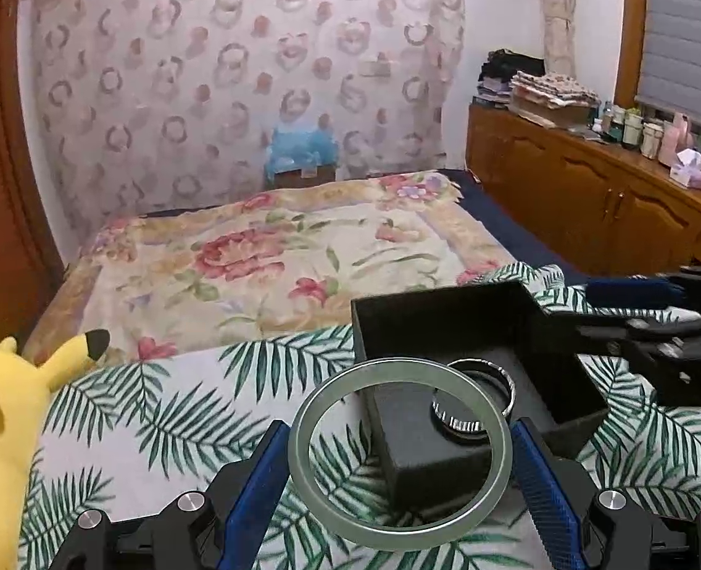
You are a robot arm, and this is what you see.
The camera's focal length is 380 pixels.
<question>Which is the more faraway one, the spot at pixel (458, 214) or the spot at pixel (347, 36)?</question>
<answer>the spot at pixel (347, 36)</answer>
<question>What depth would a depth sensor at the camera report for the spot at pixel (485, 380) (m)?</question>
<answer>0.25m</answer>
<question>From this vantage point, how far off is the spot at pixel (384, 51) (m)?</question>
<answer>1.74m</answer>
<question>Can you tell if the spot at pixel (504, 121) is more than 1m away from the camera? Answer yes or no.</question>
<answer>yes</answer>
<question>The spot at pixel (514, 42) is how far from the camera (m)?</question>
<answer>1.80m</answer>
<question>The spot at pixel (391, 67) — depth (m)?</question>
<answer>1.79m</answer>
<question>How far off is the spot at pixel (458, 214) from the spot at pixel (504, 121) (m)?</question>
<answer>0.96m</answer>
